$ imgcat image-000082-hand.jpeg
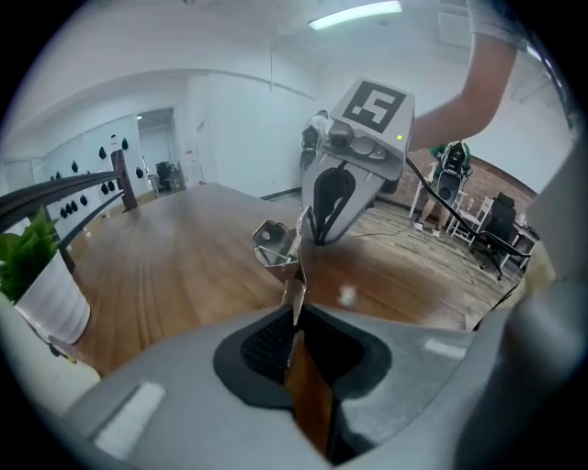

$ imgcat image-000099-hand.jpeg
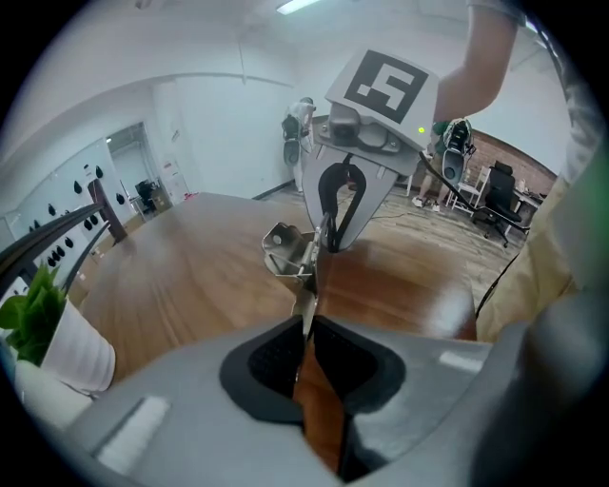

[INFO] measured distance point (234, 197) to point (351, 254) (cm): 45.3
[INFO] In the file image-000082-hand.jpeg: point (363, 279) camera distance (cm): 15.5
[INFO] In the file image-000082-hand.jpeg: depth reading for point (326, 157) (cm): 15.8
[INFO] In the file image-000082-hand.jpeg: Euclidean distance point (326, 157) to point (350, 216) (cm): 8.0
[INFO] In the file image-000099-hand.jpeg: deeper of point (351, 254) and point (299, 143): point (299, 143)
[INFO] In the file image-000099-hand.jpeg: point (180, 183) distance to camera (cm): 197.1
